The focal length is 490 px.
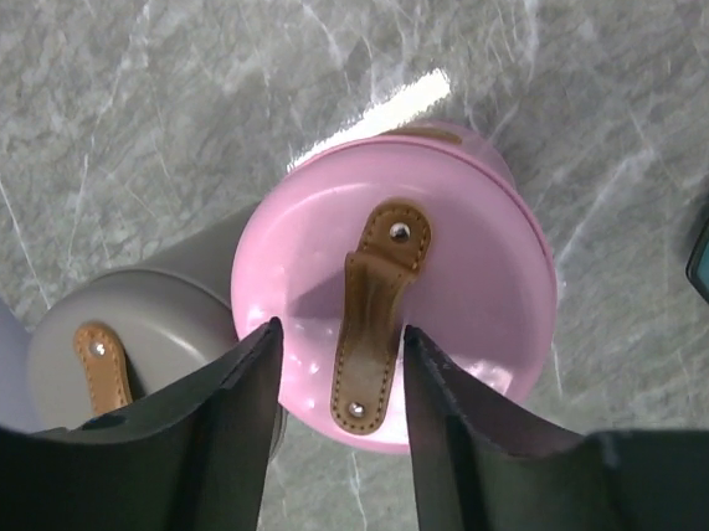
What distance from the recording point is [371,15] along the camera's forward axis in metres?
0.27

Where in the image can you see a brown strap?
(370, 312)

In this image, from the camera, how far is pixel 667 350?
0.967 ft

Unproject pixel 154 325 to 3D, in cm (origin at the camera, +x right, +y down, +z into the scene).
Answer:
(-7.1, 2.1, 17.2)

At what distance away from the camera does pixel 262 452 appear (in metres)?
0.12

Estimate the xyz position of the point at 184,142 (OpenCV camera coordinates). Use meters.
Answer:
(-0.112, -0.081, 0.323)

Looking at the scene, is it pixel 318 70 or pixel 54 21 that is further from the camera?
pixel 54 21

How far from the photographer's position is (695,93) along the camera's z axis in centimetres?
24.9

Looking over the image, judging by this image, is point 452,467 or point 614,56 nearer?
point 452,467

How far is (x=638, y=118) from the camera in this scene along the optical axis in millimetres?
258

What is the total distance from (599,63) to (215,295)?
0.747ft

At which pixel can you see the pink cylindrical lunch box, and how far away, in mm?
[463, 287], 142 mm

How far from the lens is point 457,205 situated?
0.445ft

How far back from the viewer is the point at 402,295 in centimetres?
14.6

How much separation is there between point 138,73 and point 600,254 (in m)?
0.31

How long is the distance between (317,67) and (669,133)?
199mm

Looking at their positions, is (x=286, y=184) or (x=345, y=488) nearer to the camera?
(x=286, y=184)

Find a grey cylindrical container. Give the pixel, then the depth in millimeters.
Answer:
[153,324], 172 millimeters

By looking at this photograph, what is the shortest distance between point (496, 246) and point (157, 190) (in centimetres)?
27.3

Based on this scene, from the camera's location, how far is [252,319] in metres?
0.17
